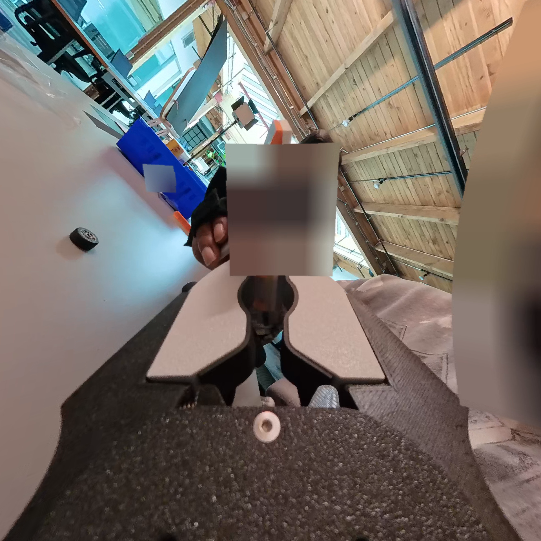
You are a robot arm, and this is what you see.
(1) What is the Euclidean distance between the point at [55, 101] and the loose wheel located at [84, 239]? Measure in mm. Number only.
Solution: 433
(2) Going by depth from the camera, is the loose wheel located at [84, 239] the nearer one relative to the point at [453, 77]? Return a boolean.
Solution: True
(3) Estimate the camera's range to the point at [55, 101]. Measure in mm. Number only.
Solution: 428
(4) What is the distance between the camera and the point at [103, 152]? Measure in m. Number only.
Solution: 0.476
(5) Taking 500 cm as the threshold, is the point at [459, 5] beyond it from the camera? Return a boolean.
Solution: False
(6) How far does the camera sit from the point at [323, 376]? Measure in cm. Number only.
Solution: 6.4
